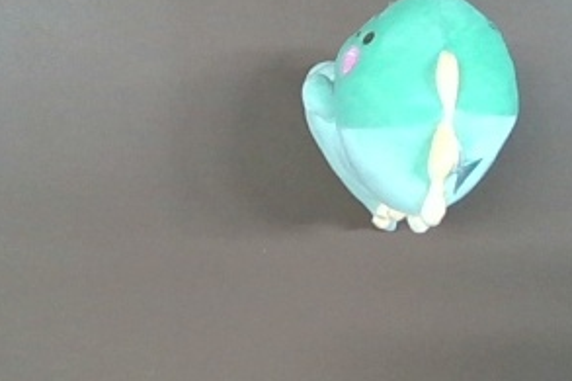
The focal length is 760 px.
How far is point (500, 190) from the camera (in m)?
0.59
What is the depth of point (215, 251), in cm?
59.8
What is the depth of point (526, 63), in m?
0.57
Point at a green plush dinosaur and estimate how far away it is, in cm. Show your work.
Position in the image: (414, 106)
Edge pixels: (356, 31), (480, 180)
Apparent span = sqrt((480 - 356)^2 + (180 - 31)^2) = 194 px
Physical span ≈ 10.9 cm
Distance from the camera = focal length * physical span / apparent span = 760 * 10.9 / 194 = 42.7 cm
